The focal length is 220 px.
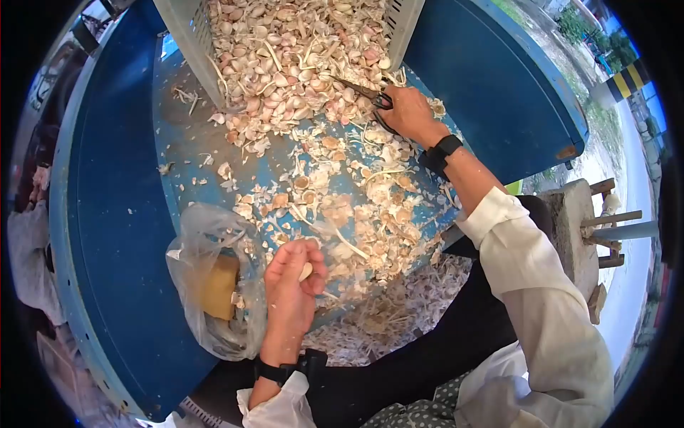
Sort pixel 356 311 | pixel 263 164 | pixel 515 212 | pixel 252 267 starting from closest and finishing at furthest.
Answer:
pixel 515 212 → pixel 252 267 → pixel 263 164 → pixel 356 311

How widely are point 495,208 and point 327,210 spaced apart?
24.5 cm

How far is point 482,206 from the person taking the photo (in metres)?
0.22

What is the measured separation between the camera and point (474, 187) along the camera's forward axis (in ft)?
0.83

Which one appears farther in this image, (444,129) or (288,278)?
(444,129)

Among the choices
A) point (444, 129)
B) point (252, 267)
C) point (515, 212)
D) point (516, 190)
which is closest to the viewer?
point (515, 212)

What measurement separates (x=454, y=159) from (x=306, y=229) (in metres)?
0.25

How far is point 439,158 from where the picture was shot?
11.19 inches

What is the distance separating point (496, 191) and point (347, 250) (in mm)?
226

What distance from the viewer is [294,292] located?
0.760 feet

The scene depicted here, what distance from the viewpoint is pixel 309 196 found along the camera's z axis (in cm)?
34.8

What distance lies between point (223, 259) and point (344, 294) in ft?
0.64

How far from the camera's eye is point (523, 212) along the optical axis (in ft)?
0.68

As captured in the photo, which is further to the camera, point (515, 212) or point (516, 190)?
point (516, 190)

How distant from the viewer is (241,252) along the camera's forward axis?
32.0cm

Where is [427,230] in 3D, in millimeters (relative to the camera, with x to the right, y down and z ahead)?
(146, 28, 354)

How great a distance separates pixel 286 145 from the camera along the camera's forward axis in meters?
0.36

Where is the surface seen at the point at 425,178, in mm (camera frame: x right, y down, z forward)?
(150, -64, 372)

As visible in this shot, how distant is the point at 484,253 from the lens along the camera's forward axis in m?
0.24

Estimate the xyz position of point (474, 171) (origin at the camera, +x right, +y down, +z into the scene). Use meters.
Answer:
(0.177, -0.056, 0.251)

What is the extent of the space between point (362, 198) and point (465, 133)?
0.27 metres

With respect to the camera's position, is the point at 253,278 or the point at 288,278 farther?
the point at 253,278

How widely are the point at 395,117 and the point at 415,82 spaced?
182mm
